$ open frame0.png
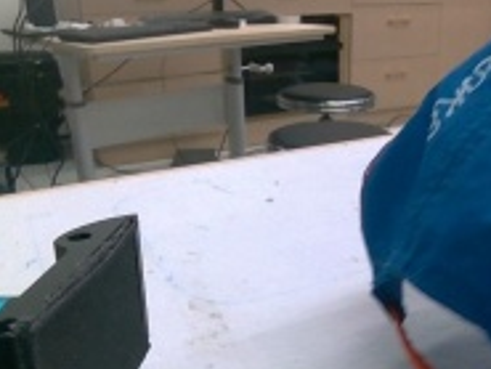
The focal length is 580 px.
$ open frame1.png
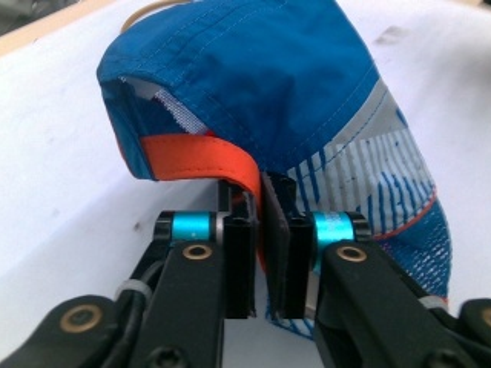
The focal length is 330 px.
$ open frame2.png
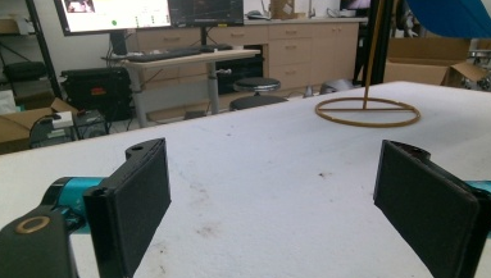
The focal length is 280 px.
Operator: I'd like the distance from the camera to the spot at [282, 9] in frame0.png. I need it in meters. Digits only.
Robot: 2.78
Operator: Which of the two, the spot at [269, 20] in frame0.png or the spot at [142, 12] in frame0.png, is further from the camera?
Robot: spot at [142, 12] in frame0.png
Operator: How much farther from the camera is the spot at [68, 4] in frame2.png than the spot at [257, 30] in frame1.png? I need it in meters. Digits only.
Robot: 1.22
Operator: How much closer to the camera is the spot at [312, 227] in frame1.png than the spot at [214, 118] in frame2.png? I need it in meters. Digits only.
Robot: 0.37
